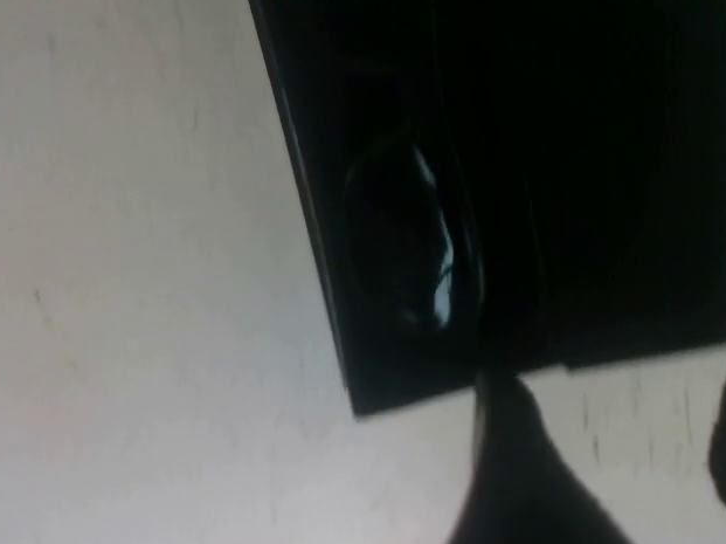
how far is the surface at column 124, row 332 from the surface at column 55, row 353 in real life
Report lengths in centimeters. 2.5 centimeters
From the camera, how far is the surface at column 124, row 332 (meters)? 0.247 meters
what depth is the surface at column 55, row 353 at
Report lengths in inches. 9.7 inches
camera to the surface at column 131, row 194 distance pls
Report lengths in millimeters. 243 millimeters
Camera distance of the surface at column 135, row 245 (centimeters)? 24.5 centimeters
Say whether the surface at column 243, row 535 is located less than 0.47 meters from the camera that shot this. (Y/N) Y
